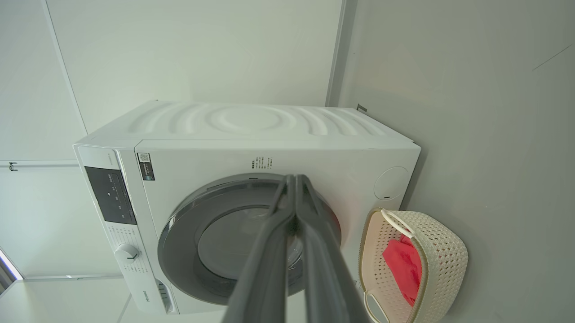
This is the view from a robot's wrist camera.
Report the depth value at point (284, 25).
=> 75.8cm
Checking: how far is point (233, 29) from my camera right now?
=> 73.9cm
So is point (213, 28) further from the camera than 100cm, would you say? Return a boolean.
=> false
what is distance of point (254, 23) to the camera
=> 74.5cm
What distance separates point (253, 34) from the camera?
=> 75.0cm
